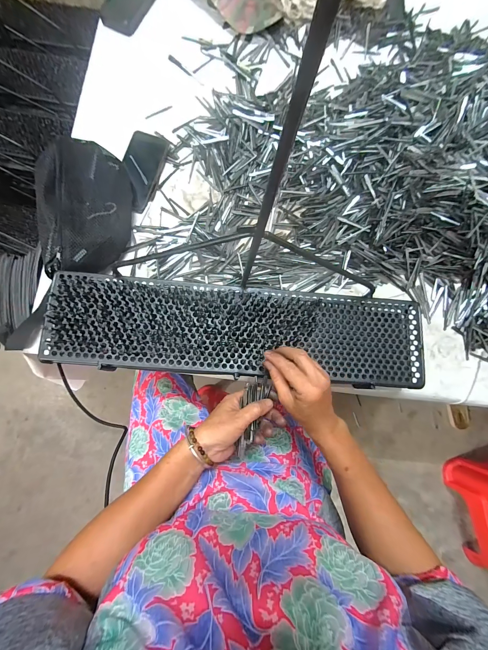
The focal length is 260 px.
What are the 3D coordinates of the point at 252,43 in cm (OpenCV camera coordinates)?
(1.6, -66.6, 63.8)

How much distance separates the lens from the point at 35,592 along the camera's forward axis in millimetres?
211

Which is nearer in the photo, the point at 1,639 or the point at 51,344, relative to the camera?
the point at 1,639

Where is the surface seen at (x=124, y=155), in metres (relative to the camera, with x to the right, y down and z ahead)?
(-0.242, -0.339, 0.522)

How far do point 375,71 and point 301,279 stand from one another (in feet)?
1.494

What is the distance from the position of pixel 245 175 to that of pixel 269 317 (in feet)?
1.083

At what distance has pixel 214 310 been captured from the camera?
420 millimetres

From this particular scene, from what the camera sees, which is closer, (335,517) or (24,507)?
(335,517)

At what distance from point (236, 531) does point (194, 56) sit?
91.9 cm

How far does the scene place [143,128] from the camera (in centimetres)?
56.0

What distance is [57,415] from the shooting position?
3.122 feet

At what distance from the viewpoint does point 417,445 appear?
1.095 metres

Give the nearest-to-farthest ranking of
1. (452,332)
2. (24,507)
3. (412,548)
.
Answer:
(412,548)
(452,332)
(24,507)

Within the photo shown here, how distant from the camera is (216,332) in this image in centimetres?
41.4

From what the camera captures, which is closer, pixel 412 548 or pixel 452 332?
pixel 412 548

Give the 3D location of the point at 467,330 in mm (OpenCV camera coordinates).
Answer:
(436, 13, 520)

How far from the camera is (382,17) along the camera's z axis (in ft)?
2.180

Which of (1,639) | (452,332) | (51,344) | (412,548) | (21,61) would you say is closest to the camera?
(1,639)

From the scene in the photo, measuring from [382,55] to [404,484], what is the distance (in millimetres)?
1386

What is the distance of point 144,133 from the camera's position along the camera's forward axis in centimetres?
55.3

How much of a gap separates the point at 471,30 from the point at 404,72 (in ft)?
1.188

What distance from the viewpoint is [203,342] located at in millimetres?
408

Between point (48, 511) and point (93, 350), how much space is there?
38.86 inches
